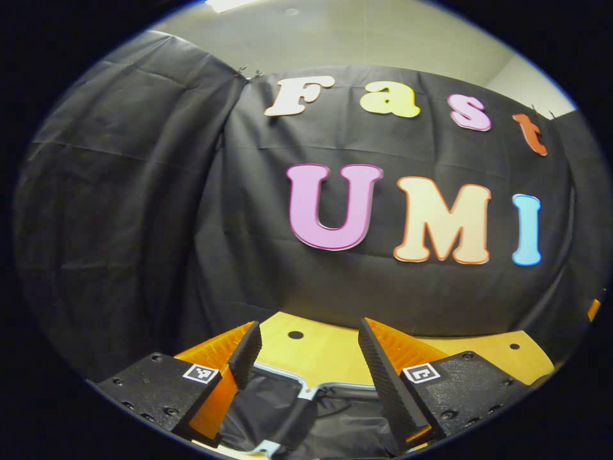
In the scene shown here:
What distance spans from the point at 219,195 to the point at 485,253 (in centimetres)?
104.2

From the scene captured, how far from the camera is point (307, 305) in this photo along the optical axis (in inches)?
27.41

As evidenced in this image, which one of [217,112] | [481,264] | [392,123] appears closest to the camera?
[481,264]

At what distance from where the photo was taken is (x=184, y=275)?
762 millimetres

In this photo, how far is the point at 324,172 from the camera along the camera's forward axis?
0.645 metres

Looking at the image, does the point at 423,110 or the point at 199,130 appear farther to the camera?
the point at 199,130

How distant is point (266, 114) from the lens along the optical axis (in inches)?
29.86

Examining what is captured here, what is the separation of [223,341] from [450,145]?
0.810 metres

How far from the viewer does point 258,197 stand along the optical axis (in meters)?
0.733

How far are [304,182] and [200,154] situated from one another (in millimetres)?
498

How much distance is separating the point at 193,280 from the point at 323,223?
0.643 metres

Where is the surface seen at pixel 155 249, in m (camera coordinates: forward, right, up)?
(0.635, -0.589, -0.083)

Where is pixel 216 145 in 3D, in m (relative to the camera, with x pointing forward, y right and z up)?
(0.809, -0.421, 0.446)

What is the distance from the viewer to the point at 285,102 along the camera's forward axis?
2.394 feet

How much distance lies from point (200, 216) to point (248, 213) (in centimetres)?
24.5

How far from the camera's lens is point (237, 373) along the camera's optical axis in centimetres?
7.6

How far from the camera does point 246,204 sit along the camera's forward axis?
0.761 m

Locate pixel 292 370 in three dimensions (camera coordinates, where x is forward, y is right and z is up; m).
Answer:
(0.401, -0.039, -0.404)

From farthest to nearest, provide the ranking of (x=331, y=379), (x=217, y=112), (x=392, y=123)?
(x=217, y=112)
(x=392, y=123)
(x=331, y=379)

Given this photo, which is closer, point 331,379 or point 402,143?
point 331,379

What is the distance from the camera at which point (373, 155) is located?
614mm

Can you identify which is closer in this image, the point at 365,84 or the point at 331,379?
the point at 331,379

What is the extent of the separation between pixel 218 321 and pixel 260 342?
840 mm
